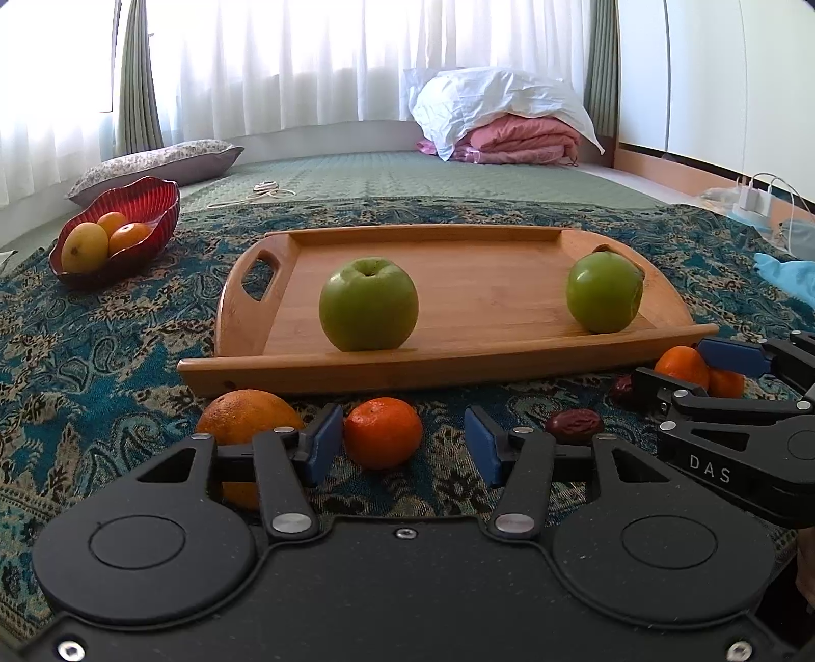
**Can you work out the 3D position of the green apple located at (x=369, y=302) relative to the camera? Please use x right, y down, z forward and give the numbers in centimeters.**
[-1.9, -1.0, 20.1]

